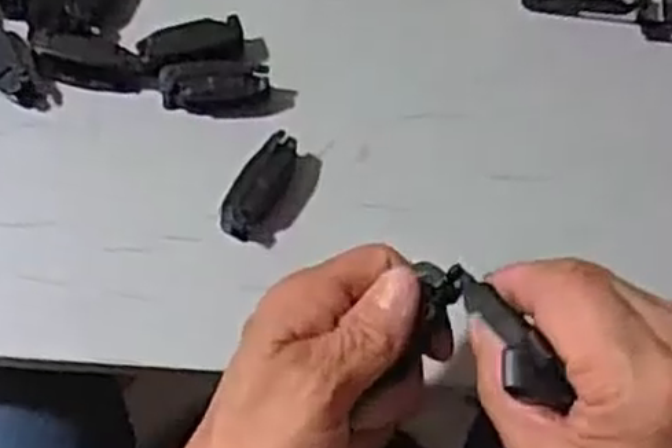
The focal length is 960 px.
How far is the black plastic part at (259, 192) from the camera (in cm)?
41.4
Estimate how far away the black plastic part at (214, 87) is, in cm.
43.1
